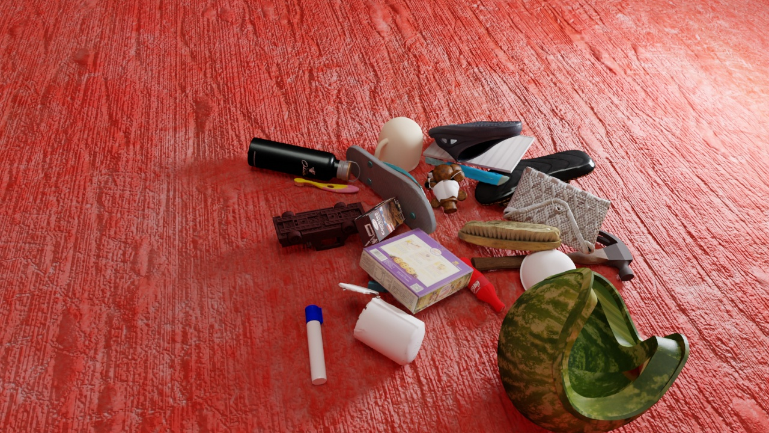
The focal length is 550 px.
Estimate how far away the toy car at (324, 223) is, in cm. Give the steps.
Opposite edges: (274, 228), (364, 212)
True span ≈ 17.1 cm
Span in the image = √((364 - 274)² + (228 - 212)²) = 91 px
Depth = focal length · true span / span in the image = 550 · 17.1 / 91 = 103.4 cm
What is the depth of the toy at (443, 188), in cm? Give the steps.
Opposite edges: (446, 164), (446, 213)
True span ≈ 10.3 cm
Span in the image = 213 - 164 = 49 px
Depth = focal length · true span / span in the image = 550 · 10.3 / 49 = 115.6 cm
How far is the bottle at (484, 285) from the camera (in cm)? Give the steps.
Opposite edges: (460, 258), (504, 307)
True span ≈ 11.9 cm
Span in the image = √((504 - 460)² + (307 - 258)²) = 66 px
Depth = focal length · true span / span in the image = 550 · 11.9 / 66 = 99.2 cm
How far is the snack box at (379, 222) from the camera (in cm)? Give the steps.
Opposite edges: (358, 233), (401, 210)
True span ≈ 9.1 cm
Span in the image = √((401 - 358)² + (233 - 210)²) = 49 px
Depth = focal length · true span / span in the image = 550 · 9.1 / 49 = 102.1 cm
